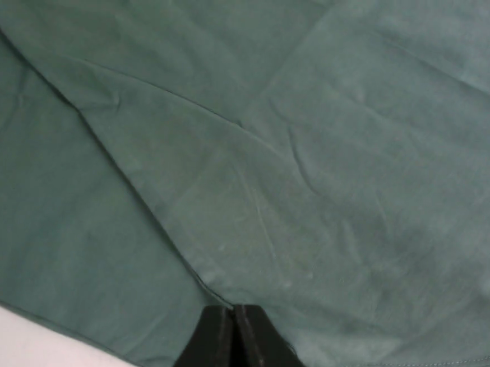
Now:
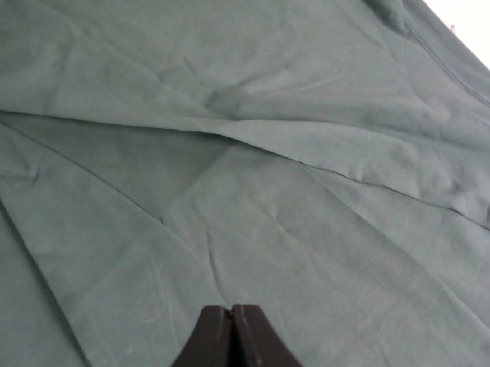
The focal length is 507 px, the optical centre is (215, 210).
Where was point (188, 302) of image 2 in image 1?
[276, 198]
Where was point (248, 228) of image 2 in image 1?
[332, 117]
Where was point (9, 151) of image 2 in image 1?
[92, 84]
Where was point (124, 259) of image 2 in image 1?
[208, 167]
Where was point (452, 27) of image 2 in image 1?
out of view
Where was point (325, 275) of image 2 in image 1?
[427, 153]
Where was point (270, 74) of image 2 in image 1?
out of view
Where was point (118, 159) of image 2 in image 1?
[191, 72]
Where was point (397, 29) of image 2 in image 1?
out of view
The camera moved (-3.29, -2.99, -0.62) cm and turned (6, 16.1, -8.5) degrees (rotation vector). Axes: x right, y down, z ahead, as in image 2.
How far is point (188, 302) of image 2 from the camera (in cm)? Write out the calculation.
Same point in image 1: (276, 198)
Lens distortion: small
Corrected for the turn = (276, 198) rotated by (-6, -16.1, 8.5) degrees = (130, 250)
Shift in x = 130 - 188 = -58 px
Pixels from centre = 130 - 215 = -85 px
Depth = (focal length * move right - pixels from centre * move ahead) / shift = (507 * (-3.29) - (-85) * (-0.62)) / (-58) = (-1668.03 - 52.7) / (-58) = -1720.73 / (-58) = 29.7 cm
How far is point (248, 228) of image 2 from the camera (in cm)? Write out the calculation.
Same point in image 1: (332, 117)
Lens distortion: small
Corrected for the turn = (332, 117) rotated by (-6, -16.1, 8.5) degrees = (195, 180)
Shift in x = 195 - 248 = -53 px
Pixels from centre = 195 - 215 = -20 px
Depth = (focal length * move right - pixels from centre * move ahead) / shift = (507 * (-3.29) - (-20) * (-0.62)) / (-53) = (-1668.03 - 12.4) / (-53) = -1680.43 / (-53) = 31.7 cm
